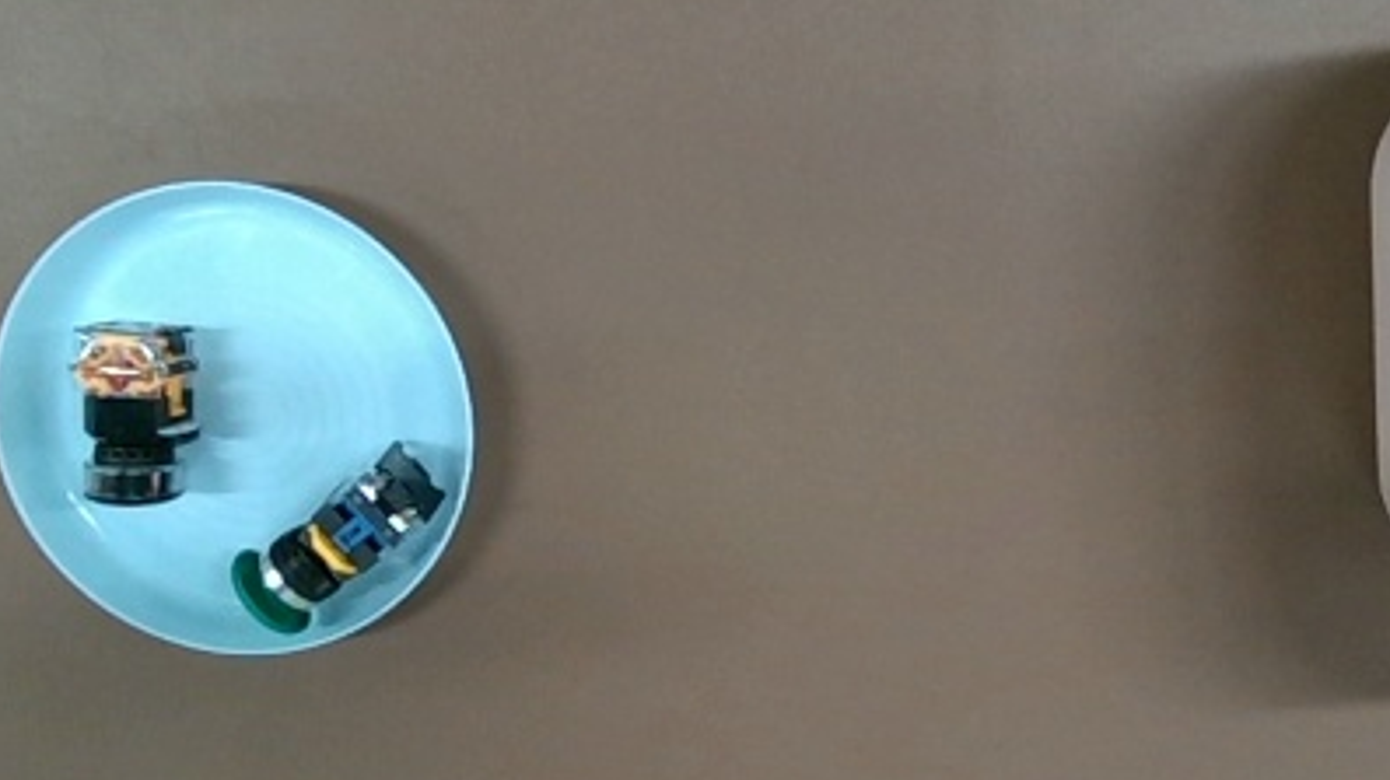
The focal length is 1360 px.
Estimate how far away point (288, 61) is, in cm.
50.3
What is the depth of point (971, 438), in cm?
52.7
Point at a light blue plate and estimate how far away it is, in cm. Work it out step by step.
Pixel: (330, 355)
Edge pixels: (231, 183), (231, 652)
Size in pixels = 652 - 183 = 469 px
True size ≈ 18.3 cm
Distance = focal length * true size / size in pixels = 1360 * 18.3 / 469 = 53.1 cm
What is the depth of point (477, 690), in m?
0.55
